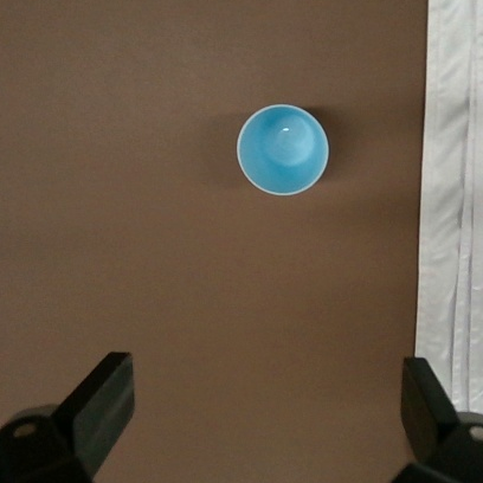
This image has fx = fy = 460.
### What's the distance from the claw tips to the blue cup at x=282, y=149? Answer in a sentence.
The straight-line distance between the gripper tips and the blue cup at x=282, y=149 is 0.322 m.

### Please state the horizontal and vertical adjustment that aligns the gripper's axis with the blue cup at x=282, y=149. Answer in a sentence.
The in-plane displacement from the gripper axis to the blue cup at x=282, y=149 amounts to 0.005 m to the left and 0.091 m up.

